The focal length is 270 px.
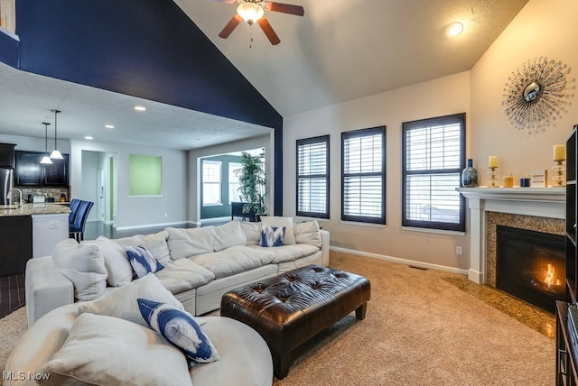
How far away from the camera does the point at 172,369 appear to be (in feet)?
3.44

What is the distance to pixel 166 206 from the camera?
8.91m

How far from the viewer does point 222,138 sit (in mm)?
7035

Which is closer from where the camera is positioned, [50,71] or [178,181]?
[50,71]

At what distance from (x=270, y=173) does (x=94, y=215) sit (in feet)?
23.1

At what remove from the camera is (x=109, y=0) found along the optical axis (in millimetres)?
3650

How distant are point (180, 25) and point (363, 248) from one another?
16.2ft

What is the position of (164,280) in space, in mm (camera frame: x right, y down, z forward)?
(-1121, 795, 2461)

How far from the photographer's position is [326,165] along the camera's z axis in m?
5.64

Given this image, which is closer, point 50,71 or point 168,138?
point 50,71

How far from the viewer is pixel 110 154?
28.2 ft

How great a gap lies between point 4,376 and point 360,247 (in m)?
4.83

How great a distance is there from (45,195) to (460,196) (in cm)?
942

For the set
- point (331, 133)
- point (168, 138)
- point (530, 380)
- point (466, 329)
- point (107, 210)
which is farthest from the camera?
point (107, 210)

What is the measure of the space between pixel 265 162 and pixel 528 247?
4.92m

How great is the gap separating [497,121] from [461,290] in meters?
2.21

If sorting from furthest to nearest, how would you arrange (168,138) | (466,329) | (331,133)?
(168,138)
(331,133)
(466,329)

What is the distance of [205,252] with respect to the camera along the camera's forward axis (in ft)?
11.1

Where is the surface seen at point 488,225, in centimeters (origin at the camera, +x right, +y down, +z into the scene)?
(265, 44, 363)

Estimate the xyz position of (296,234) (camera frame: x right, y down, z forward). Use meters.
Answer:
(0.12, 0.64, 4.26)

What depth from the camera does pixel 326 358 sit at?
6.77ft

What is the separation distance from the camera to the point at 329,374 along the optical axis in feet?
6.20
